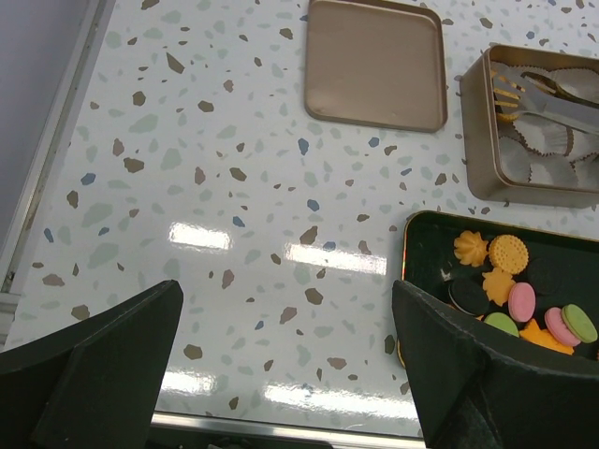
- Hey, could you tell me where the dark round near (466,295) sits relative to the gripper camera? Give me x, y, z in centimeters, with the axes defined as x forward, y left, z up.
= (39.4, -17.5, -7.3)
- With axes x forward, y left, z up, give the vector in centimeters that goes from the camera to the orange cookie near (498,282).
= (41.2, -21.9, -6.3)
